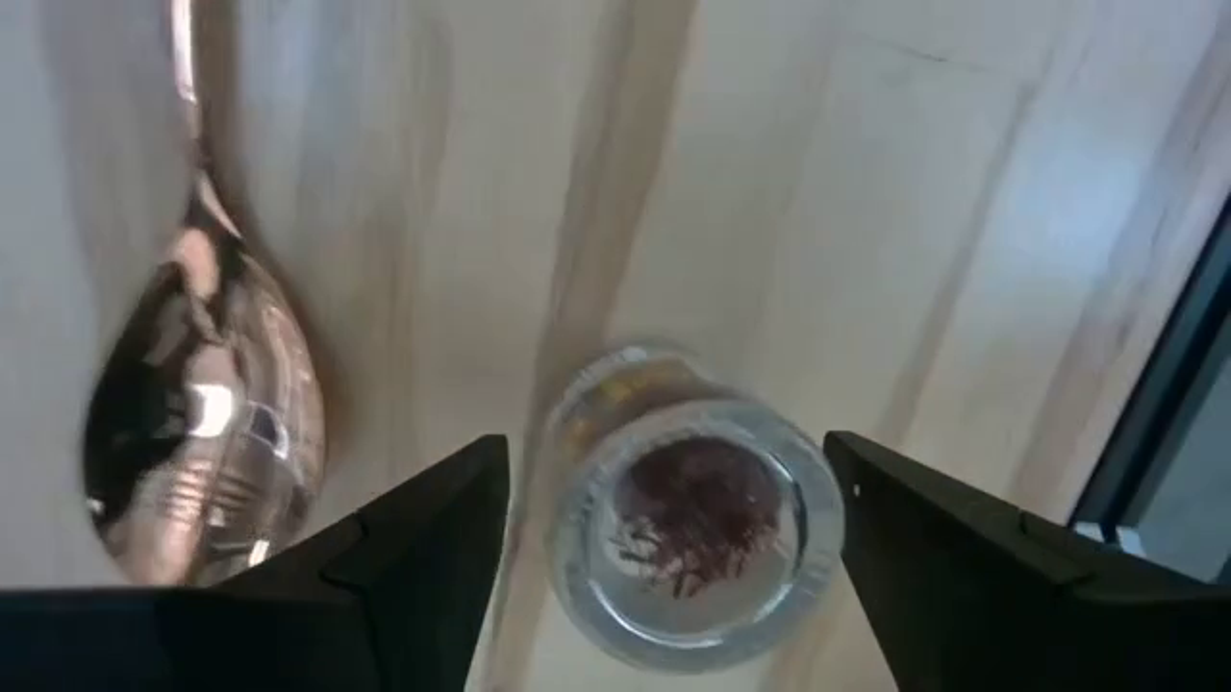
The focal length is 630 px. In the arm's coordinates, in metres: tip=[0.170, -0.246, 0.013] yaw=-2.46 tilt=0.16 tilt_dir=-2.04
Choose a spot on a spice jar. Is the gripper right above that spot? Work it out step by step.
Spice jar: at (695, 537)
Going straight down, the gripper lands at: (676, 460)
Error right in the image ≈ 0.001 m
Error up in the image ≈ -0.008 m
Image right, in the arm's axes = (cos(yaw), sin(yaw)) = (cos(-2.46), sin(-2.46)) = (-0.777, -0.630)
Image up, in the arm's axes = (-sin(yaw), cos(yaw)) = (0.630, -0.777)
Move = error right · image right + error up · image up = 0.001 · (-0.777, -0.630) + (-0.008) · (0.630, -0.777) = (-0.006, 0.006) m
New position = tip + move = (0.170, -0.246) + (-0.006, 0.006) = (0.164, -0.240) m
Distance to move = √((-0.006)² + 0.006²) = 0.008 m
Lined up (within 0.02 m)? 0.008 < 0.02, so yes
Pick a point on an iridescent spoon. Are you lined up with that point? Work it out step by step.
Iridescent spoon: at (206, 414)
Going straight down, the gripper lands at: (676, 460)
Error right in the image ≈ -0.086 m
Error up in the image ≈ 0.004 m
Image right, in the arm's axes = (cos(yaw), sin(yaw)) = (cos(-2.46), sin(-2.46)) = (-0.777, -0.630)
Image up, in the arm's axes = (-sin(yaw), cos(yaw)) = (0.630, -0.777)
Move = error right · image right + error up · image up = -0.086 · (-0.777, -0.630) + 0.004 · (0.630, -0.777) = (0.069, 0.051) m
New position = tip + move = (0.170, -0.246) + (0.069, 0.051) = (0.239, -0.195) m
Distance to move = √(0.069² + 0.051²) = 0.086 m
Lined up (within 0.02 m)? 0.086 ≥ 0.02, so no
